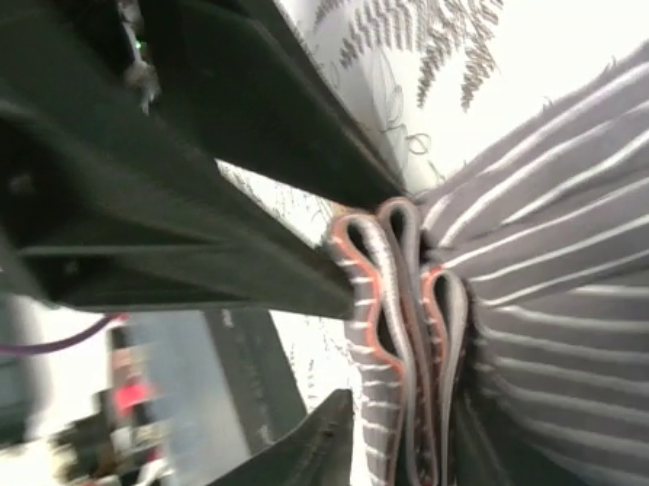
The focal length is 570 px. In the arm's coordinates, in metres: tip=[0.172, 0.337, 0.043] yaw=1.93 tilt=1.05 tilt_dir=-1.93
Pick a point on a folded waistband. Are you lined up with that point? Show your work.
Folded waistband: pixel (408, 395)
Spot straight below the gripper: (403, 401)
Gap right in the image ≈ 0.006 m
Gap up in the image ≈ 0.005 m
Image right, in the arm's axes = (cos(yaw), sin(yaw)) = (cos(1.93), sin(1.93)) = (-0.352, 0.936)
Image up, in the arm's axes = (-sin(yaw), cos(yaw)) = (-0.936, -0.352)
Move = gap right × image right + gap up × image up = 0.006 × (-0.352, 0.936) + 0.005 × (-0.936, -0.352) = (-0.007, 0.004) m
Target = tip + move = (0.172, 0.337) + (-0.007, 0.004) = (0.165, 0.341) m
Length of the move = √((-0.007)² + 0.004²) = 0.008 m
Lined up (within 0.02 m)? 0.008 < 0.02, so yes
